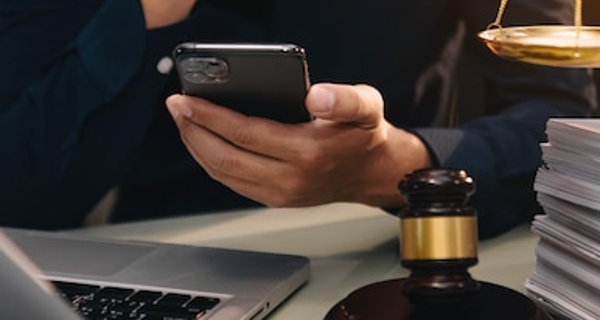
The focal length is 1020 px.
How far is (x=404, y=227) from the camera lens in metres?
0.65

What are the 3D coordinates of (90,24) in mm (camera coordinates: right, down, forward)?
(-224, -146, 1093)

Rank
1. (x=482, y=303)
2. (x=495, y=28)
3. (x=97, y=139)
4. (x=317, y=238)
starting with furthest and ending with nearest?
1. (x=97, y=139)
2. (x=317, y=238)
3. (x=495, y=28)
4. (x=482, y=303)

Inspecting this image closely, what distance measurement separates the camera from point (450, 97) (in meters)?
1.40

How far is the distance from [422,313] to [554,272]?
14 cm

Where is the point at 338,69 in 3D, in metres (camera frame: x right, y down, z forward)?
(0.05, -0.12, 1.32)

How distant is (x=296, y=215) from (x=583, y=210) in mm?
408

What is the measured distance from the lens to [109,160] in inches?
46.1

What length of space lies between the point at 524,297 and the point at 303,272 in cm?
20

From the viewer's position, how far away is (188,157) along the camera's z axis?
135 cm

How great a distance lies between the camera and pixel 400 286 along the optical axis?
0.71m

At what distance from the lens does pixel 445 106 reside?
141 cm

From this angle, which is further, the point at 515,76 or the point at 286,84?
the point at 515,76

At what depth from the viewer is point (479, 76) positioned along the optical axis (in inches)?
51.8

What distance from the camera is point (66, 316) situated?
1.69 ft

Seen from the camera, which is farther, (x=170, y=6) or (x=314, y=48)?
(x=314, y=48)

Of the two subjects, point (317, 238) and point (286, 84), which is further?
point (317, 238)

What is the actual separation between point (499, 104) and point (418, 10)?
0.55ft

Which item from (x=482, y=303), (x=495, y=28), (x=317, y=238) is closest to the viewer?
(x=482, y=303)

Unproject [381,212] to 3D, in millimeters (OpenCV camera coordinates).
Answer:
(84, 53, 1047)

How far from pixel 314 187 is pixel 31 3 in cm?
56

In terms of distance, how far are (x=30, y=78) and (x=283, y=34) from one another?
1.05 feet

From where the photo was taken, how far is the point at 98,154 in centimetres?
116
